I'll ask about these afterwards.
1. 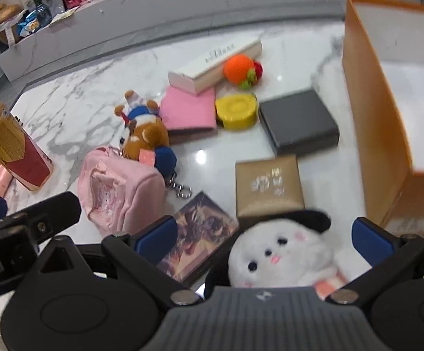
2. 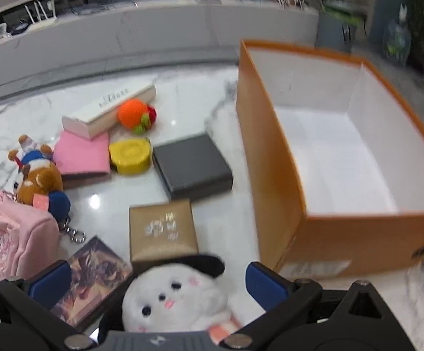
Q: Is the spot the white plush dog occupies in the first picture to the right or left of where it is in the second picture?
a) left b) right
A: b
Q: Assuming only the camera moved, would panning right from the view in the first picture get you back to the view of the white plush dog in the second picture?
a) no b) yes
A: b
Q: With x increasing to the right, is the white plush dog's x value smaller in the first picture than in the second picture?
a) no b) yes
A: a
